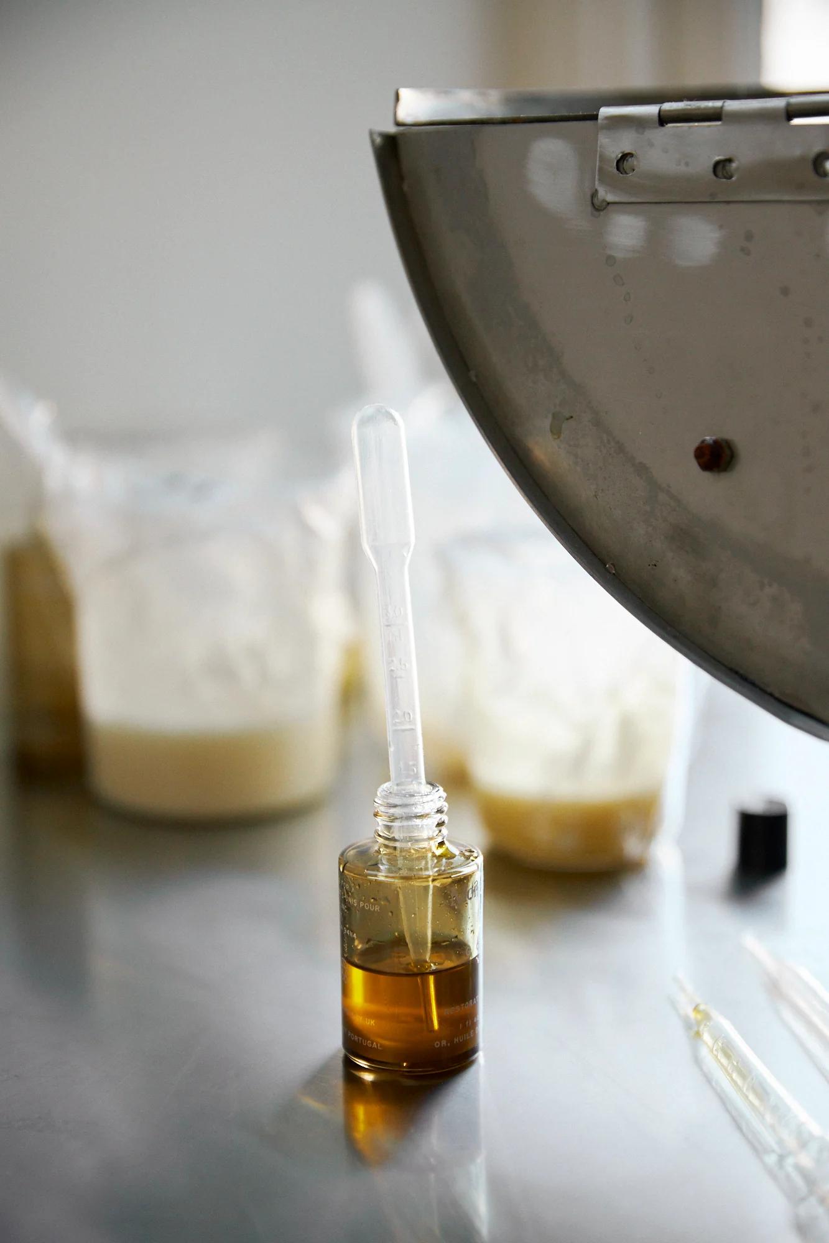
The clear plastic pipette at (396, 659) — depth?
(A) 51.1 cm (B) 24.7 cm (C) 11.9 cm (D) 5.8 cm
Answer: A
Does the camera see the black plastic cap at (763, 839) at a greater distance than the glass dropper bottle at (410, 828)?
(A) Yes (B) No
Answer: A
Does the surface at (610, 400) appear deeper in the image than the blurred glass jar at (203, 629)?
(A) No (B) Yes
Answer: A
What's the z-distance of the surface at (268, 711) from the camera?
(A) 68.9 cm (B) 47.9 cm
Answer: A
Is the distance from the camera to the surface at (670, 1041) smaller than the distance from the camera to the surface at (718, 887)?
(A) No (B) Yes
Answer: B
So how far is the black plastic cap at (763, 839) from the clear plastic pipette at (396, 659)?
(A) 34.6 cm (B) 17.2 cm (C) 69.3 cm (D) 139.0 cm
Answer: B
